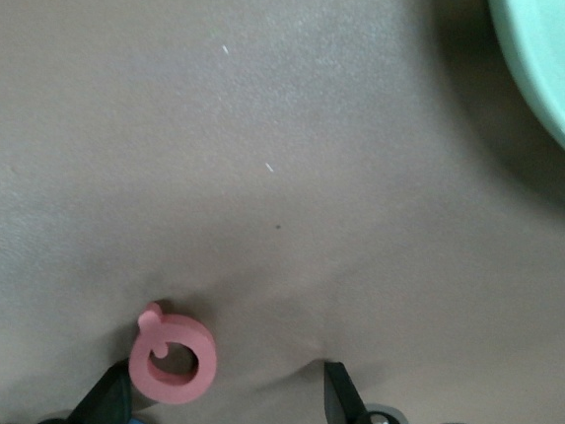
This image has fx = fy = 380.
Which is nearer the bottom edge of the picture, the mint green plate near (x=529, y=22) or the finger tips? The finger tips are nearer the bottom of the picture than the mint green plate near (x=529, y=22).
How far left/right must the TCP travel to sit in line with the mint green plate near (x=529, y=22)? About 8.8 cm right.
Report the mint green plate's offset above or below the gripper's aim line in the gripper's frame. About 12.6 cm up.
